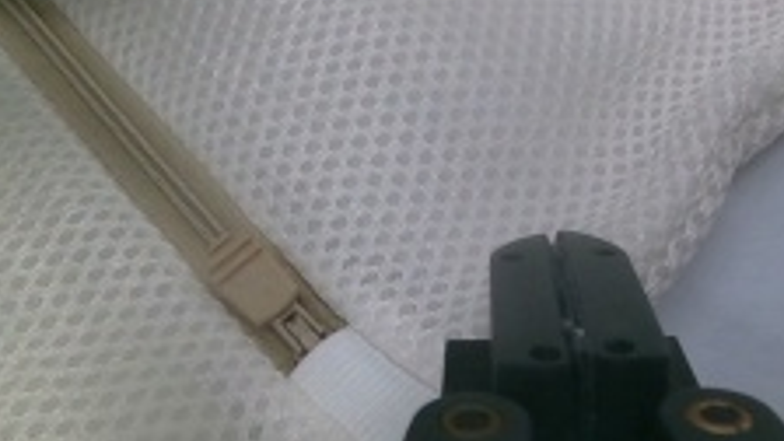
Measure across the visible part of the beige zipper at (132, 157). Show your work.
Actual span: about 1.3 cm
Edge pixels: (113, 175), (165, 129)
Span in the image = sqrt((165 - 113)^2 + (175 - 129)^2) = 69 px
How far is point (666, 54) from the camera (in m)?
0.15
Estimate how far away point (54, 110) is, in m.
0.14
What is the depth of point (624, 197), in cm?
12.7
